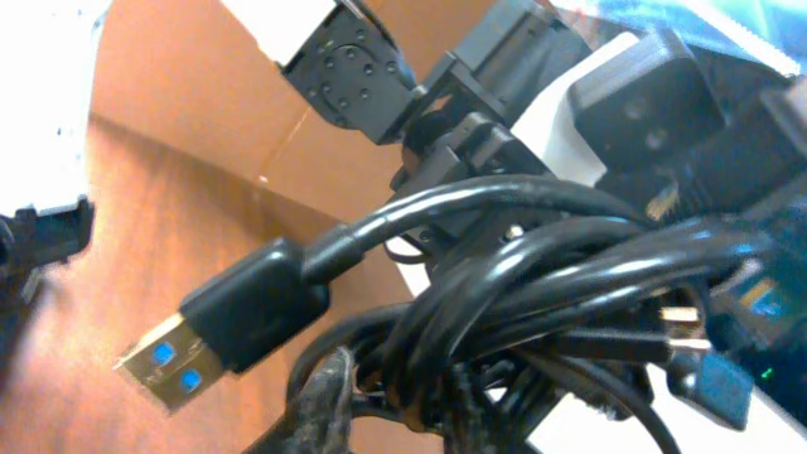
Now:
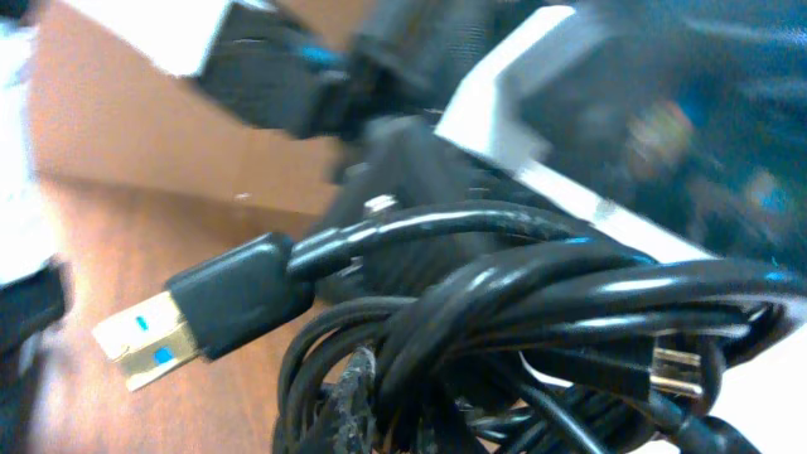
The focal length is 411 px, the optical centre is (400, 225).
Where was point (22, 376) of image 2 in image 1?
[21, 300]
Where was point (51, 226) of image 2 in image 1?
[77, 163]
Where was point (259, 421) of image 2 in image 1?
[231, 403]
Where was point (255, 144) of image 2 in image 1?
[287, 133]
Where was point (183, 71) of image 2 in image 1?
[278, 58]
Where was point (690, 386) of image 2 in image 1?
moved
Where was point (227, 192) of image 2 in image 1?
[249, 171]
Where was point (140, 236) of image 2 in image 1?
[158, 193]
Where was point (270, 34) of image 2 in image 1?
[366, 46]
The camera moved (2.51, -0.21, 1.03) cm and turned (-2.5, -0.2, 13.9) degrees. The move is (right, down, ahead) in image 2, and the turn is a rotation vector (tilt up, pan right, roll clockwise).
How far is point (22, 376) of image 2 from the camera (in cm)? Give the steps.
Same point in image 1: (21, 300)
Lens distortion: small
Without the rotation = (21, 300) rotated by (2.5, 0.2, -13.9) degrees = (55, 369)
Shift in x = 55 - 22 = 33 px
Pixels from centre = 55 - 400 = -345 px
Depth = (focal length * move right - pixels from centre * move ahead) / shift = (411 * 2.51 - (-345) * 1.03) / 33 = (1031.61 - (-355.35)) / 33 = 1386.96 / 33 = 42.0 cm
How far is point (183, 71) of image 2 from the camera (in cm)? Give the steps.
Same point in image 1: (278, 58)
Lens distortion: small
Without the rotation = (278, 58) rotated by (2.5, 0.2, -13.9) degrees = (238, 72)
Shift in x = 238 - 183 = 55 px
Pixels from centre = 238 - 400 = -162 px
Depth = (focal length * move right - pixels from centre * move ahead) / shift = (411 * 2.51 - (-162) * 1.03) / 55 = (1031.61 - (-166.86)) / 55 = 1198.47 / 55 = 21.8 cm
